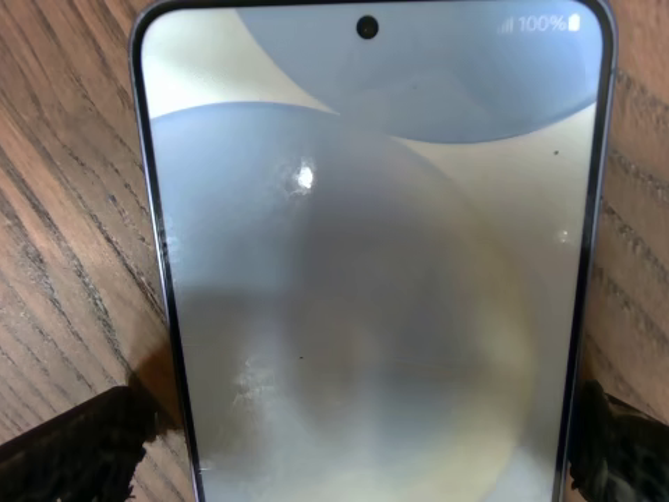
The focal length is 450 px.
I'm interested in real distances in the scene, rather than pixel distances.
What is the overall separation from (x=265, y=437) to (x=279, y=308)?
3.0 centimetres

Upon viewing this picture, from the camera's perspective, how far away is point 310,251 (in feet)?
0.279

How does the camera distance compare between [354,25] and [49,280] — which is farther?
[49,280]

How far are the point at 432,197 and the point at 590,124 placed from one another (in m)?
0.030

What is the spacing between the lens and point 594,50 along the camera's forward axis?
0.072 m

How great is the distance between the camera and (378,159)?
0.079m

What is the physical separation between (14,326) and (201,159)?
0.055 m

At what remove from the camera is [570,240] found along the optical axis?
0.268ft

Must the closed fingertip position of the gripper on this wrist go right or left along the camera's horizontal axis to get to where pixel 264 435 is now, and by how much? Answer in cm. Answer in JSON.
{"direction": "left", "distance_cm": 2.0}

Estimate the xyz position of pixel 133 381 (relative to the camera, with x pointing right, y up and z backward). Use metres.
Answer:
(-0.043, -0.028, -0.098)

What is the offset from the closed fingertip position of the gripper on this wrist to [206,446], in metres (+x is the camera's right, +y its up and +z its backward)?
(-0.033, -0.008, -0.004)

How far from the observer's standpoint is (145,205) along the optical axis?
0.289ft

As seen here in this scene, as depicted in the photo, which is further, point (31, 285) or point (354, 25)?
point (31, 285)

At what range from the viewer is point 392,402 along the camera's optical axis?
0.094 metres

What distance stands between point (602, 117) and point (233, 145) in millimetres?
64

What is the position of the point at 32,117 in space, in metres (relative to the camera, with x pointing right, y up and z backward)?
(-0.054, 0.024, -0.085)

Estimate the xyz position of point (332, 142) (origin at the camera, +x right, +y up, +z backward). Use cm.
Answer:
(0.0, 1.9, -7.9)

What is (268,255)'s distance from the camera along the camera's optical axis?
0.281 ft

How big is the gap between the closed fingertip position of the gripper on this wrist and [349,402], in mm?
3

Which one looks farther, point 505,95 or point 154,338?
point 154,338

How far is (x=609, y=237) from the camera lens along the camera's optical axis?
83mm

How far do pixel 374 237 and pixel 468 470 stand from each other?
0.057 meters

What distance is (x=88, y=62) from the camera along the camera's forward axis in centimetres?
8.2

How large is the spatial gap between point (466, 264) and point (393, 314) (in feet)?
0.055
